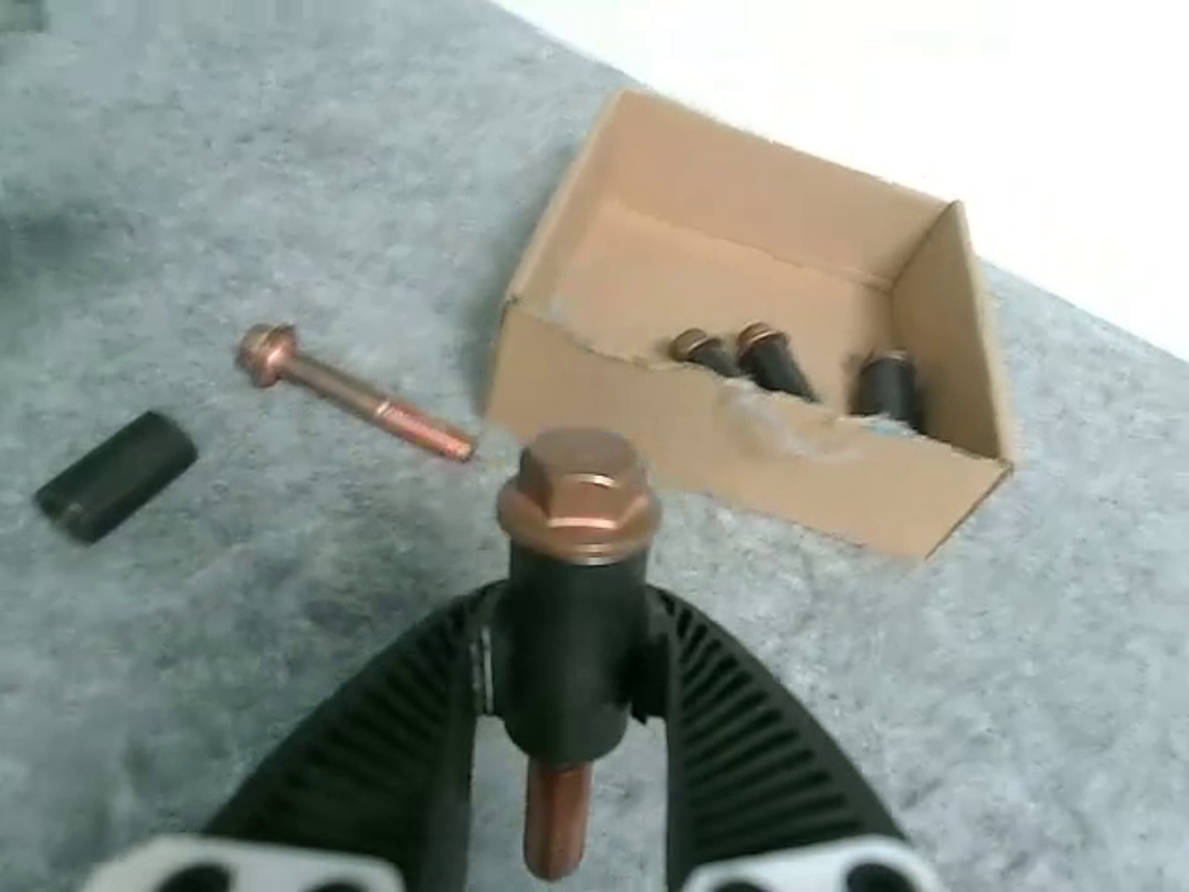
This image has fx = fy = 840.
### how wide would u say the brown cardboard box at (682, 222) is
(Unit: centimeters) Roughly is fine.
About 15 centimeters

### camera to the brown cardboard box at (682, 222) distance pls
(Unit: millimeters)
About 366 millimeters

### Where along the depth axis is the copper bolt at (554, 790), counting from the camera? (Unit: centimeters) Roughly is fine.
About 13 centimeters

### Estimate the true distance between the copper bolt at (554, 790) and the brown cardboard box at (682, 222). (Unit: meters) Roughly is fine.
About 0.29 meters

